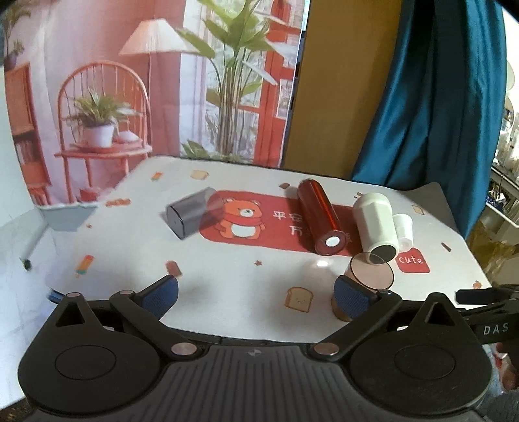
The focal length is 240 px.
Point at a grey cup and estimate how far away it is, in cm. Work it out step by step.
Location: (193, 213)
Edge pixels: (168, 226), (222, 198)
Apparent size = sqrt((222 - 168)**2 + (226 - 198)**2) = 61 px
True size ~ 11.4 cm
Depth = focal length * true size / apparent size = 240 * 11.4 / 61 = 44.9 cm
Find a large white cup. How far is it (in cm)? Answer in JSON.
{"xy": [376, 226], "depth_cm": 41.9}
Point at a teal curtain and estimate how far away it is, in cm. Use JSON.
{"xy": [438, 97], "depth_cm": 44.1}
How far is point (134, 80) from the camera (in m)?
0.653
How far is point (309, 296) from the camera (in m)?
0.364
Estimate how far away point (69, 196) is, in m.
0.872
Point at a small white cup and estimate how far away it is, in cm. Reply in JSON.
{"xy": [404, 230], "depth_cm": 44.8}
